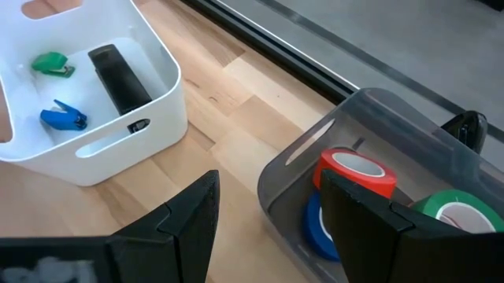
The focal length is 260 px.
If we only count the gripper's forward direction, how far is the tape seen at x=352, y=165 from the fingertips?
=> 0.091 m
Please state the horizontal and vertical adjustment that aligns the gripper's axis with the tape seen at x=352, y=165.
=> 0.072 m right, 0.035 m down
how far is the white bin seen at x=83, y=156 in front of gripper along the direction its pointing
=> 0.084 m
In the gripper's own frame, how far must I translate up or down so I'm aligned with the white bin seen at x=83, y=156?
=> 0.025 m down
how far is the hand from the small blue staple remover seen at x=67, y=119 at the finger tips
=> 0.239 m
